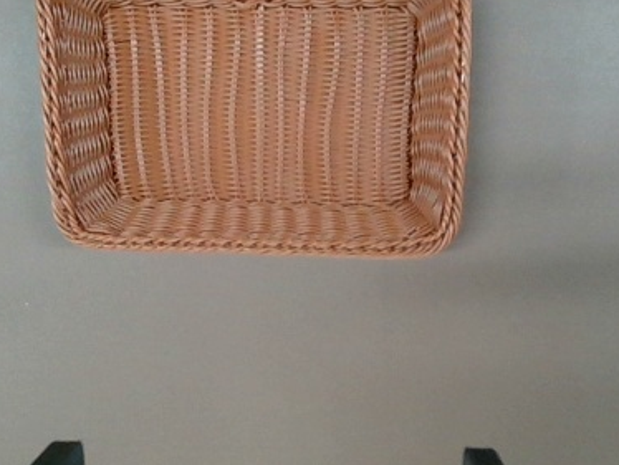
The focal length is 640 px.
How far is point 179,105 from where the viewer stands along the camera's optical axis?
0.58 metres

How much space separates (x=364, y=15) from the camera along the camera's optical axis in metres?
0.55

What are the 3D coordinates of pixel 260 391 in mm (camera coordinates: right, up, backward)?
(-48, -157, -631)

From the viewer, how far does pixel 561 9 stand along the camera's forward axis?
1.822ft

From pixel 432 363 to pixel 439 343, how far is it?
0.02 meters

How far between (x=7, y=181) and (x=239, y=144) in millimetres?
222

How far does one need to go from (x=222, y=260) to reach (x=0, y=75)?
0.26 m

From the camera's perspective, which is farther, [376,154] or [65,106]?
[376,154]

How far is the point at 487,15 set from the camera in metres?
0.56

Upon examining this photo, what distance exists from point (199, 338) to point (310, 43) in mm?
295

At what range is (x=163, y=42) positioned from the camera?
1.864 feet

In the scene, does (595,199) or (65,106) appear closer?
(65,106)

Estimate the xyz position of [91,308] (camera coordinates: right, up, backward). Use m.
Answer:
(-0.211, -0.074, -0.622)

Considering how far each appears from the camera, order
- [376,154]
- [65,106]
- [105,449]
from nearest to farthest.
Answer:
1. [65,106]
2. [376,154]
3. [105,449]

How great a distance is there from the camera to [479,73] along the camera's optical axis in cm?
56.8

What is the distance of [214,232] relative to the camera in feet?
1.82

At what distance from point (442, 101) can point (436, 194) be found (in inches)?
3.05

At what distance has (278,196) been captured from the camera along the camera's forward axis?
0.59 m

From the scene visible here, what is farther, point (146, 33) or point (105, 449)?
point (105, 449)

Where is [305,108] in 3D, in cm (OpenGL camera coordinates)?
(-0.4, 11.0, -57.4)

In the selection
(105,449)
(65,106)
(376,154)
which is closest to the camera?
(65,106)

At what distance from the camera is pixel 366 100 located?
22.44 inches

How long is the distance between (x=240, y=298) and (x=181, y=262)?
0.07 meters
